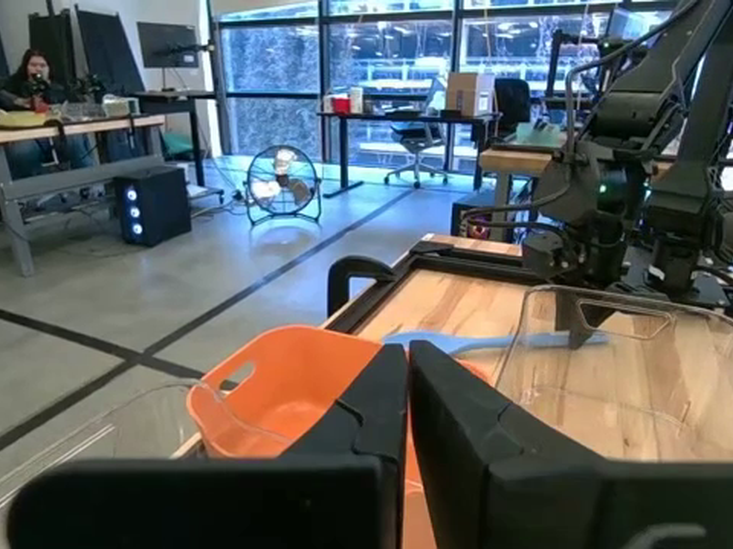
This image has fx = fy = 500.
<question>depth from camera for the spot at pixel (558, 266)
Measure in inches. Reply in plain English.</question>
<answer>The camera sees the spot at pixel (558, 266) at a depth of 20.3 in.</answer>
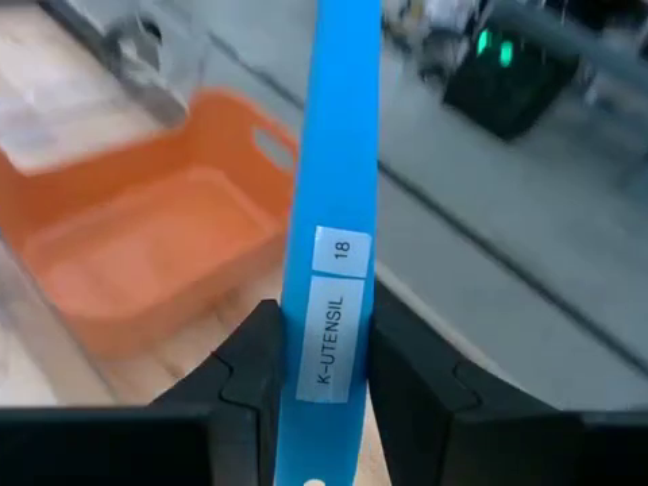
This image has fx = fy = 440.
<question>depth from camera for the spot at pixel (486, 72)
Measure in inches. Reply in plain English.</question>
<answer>The camera sees the spot at pixel (486, 72) at a depth of 102.1 in.</answer>
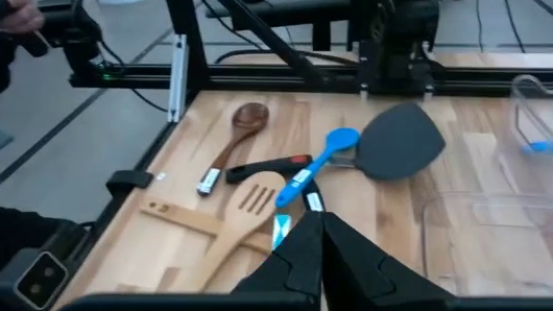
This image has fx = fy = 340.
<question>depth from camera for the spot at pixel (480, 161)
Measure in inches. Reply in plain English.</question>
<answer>The camera sees the spot at pixel (480, 161) at a depth of 17.7 in.</answer>
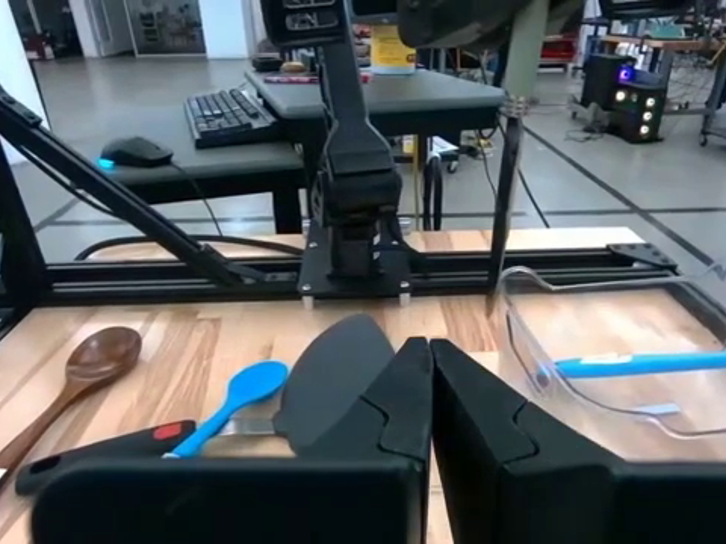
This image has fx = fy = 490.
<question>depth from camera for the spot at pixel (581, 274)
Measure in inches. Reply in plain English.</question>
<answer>The camera sees the spot at pixel (581, 274) at a depth of 22.4 in.</answer>
